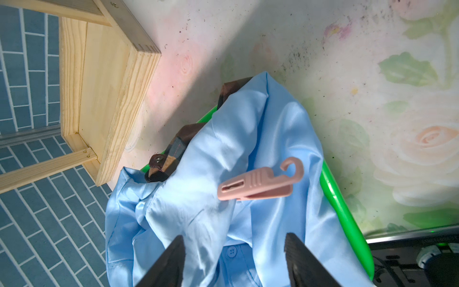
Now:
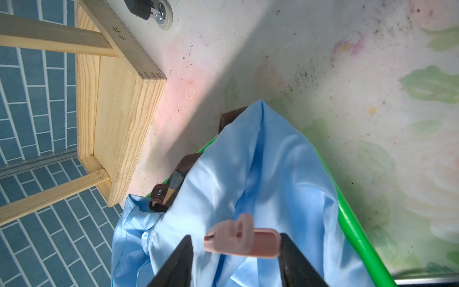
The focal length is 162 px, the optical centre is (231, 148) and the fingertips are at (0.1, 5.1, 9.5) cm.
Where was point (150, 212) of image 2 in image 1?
[146, 182]
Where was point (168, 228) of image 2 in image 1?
[173, 191]
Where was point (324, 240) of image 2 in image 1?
[309, 192]
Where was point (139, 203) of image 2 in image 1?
[134, 176]
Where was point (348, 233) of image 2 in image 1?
[326, 191]
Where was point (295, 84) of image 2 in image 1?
[288, 63]
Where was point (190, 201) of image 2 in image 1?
[197, 164]
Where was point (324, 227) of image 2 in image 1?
[309, 182]
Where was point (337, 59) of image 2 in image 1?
[328, 42]
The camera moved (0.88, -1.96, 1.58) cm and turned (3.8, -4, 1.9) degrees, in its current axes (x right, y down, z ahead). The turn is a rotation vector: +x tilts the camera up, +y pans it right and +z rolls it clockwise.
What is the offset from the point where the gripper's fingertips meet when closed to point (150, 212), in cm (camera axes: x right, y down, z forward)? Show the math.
In image 1: (146, 182)
Lens distortion: small, but non-square pixels can throw off triangulation
Depth by eye ≈ 27.2 cm
Right of the camera ≈ -13.7 cm
Down from the camera ≈ 10.0 cm
Offset = (right, down, depth) − fingertips = (-13.7, 10.0, 27.2) − (0.1, 5.1, 9.5) = (-13.8, 4.9, 17.7) cm
Would closing now pinch that exact spot? no
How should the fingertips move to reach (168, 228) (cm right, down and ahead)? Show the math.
In image 1: (173, 191)
Lens distortion: small, but non-square pixels can throw off triangulation
Depth by eye ≈ 15.9 cm
Right of the camera ≈ -6.2 cm
Down from the camera ≈ 7.3 cm
Offset = (right, down, depth) − fingertips = (-6.2, 7.3, 15.9) − (0.1, 5.1, 9.5) = (-6.3, 2.2, 6.4) cm
Would closing now pinch that exact spot? no
